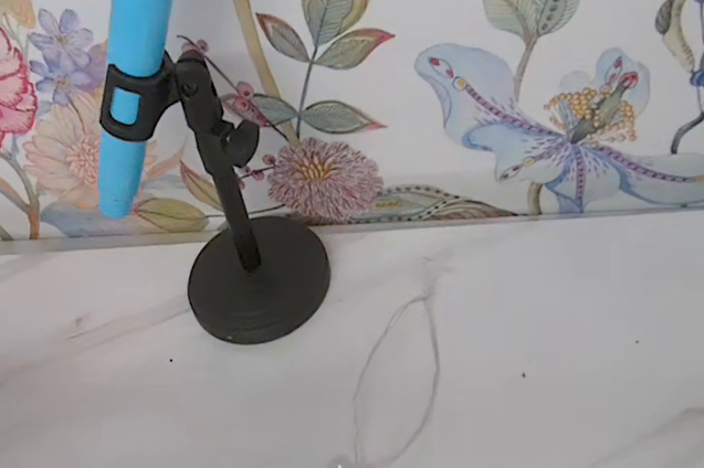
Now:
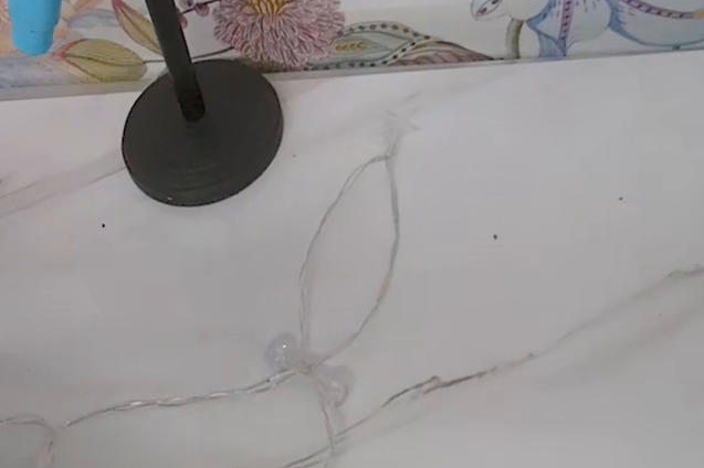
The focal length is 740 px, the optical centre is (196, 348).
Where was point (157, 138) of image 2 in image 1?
[219, 285]
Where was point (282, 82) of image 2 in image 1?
[328, 234]
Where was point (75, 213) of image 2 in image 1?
[147, 349]
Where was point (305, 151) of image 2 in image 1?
[351, 295]
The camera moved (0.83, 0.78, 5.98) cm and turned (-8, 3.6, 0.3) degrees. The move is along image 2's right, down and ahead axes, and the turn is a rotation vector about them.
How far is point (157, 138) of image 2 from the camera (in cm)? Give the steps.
Match in image 1: (219, 285)
Lens distortion: small, but non-square pixels can throw off triangulation
Depth by eye ≈ 50.1 cm
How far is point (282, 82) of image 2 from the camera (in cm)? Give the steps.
Match in image 1: (328, 234)
Lens distortion: small, but non-square pixels can throw off triangulation
Depth by eye ≈ 51.0 cm
